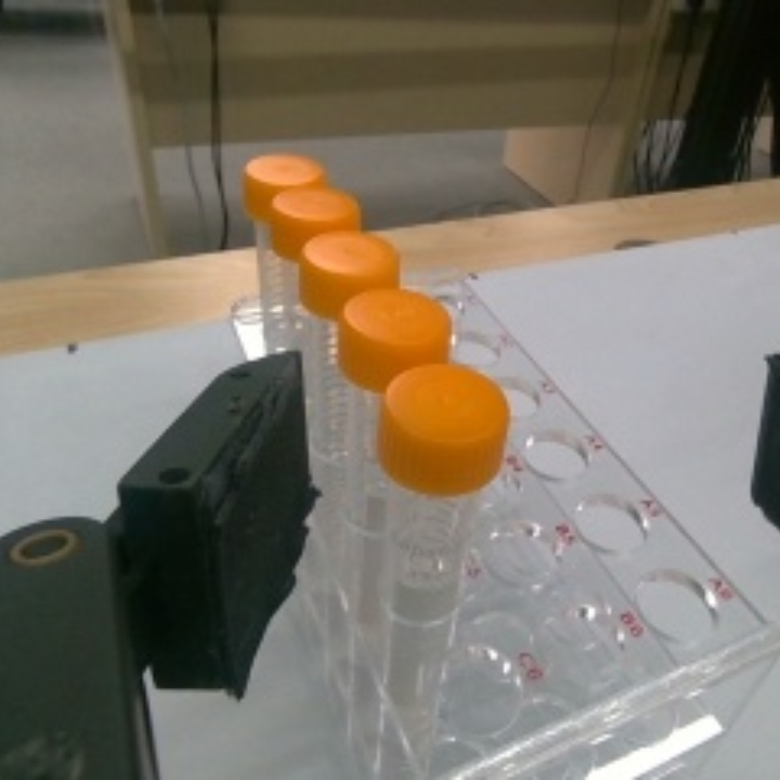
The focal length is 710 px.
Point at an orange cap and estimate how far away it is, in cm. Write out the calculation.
Location: (443, 411)
Edge pixels: (432, 492), (453, 367)
Size in the image = √((453 − 432)² + (492 − 367)²) = 127 px
Physical size ≈ 2.1 cm
Depth = focal length × physical size / size in the image = 710 × 2.1 / 127 = 11.7 cm
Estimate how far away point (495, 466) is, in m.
0.11
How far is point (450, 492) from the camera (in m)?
0.11
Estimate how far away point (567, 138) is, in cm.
194.0
